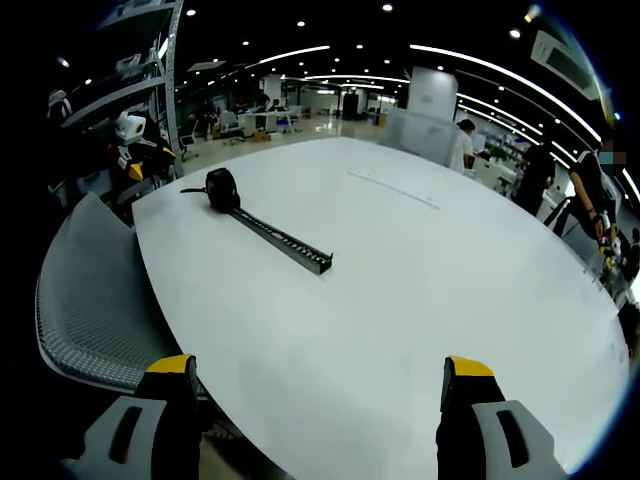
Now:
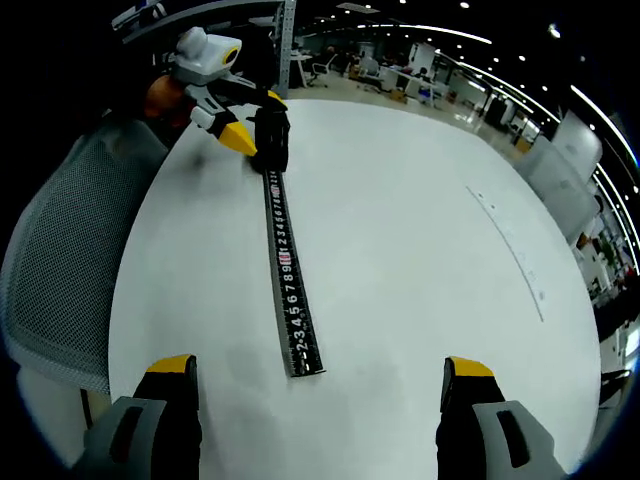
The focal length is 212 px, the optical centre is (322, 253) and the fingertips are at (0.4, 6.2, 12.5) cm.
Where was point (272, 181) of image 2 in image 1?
[240, 215]
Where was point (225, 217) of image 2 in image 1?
[211, 248]
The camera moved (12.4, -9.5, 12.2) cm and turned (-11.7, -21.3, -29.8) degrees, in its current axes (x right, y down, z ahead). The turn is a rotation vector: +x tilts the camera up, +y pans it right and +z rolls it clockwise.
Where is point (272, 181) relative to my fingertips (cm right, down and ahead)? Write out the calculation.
Match in image 1: (240, 215)
Lens distortion: small
With the camera's turn undone = (240, 215) rotated by (11.7, 21.3, 29.8) degrees = (358, 156)
Shift in x = 358 − 272 = 86 px
Pixels from centre = 358 − 322 = 36 px
Depth = (focal length × move right − pixels from centre × move ahead) / shift = (212 × 12.4 − 36 × 12.2) / 86 = (2628.8 − 439.2) / 86 = 2189.6 / 86 = 25.5 cm
Right of the camera ≈ -6.4 cm
Down from the camera ≈ -9.3 cm
Offset = (right, down, depth) − fingertips = (-6.4, -9.3, 25.5) − (0.4, 6.2, 12.5) = (-6.8, -15.5, 13.0) cm
Between the fingers? no
